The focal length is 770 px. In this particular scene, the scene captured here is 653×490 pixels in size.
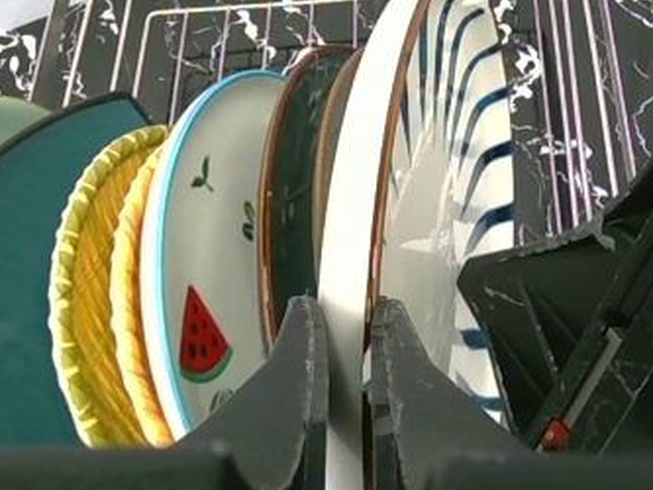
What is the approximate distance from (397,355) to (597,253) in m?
0.114

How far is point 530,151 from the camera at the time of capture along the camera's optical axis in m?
0.472

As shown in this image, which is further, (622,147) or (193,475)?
(622,147)

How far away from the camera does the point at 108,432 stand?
29.5cm

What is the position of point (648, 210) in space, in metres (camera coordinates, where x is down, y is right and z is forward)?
(-0.008, 0.080, 0.184)

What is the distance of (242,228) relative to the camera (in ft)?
1.064

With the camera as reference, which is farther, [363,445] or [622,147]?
[622,147]

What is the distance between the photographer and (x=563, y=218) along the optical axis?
17.67 inches

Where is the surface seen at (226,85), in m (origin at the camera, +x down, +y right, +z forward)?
(-0.064, -0.040, 0.308)

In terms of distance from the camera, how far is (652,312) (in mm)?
159

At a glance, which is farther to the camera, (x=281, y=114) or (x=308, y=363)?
(x=281, y=114)

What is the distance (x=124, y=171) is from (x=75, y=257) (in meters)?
0.051

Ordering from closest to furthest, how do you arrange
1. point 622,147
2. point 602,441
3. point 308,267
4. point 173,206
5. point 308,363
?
point 308,363
point 602,441
point 308,267
point 173,206
point 622,147

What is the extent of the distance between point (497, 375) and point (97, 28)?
460mm

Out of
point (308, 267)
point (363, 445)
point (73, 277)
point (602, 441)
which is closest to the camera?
point (363, 445)

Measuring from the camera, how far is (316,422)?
0.096m

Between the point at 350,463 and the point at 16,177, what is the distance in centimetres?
24.7

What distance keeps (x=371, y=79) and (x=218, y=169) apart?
168 mm

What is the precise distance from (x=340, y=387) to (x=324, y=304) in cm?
1.4

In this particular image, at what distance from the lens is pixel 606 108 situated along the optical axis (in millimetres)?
474

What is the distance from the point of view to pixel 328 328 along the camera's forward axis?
0.433 ft

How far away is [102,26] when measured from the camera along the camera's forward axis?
58.3cm

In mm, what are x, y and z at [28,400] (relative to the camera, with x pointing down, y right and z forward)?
(60, -115, 304)
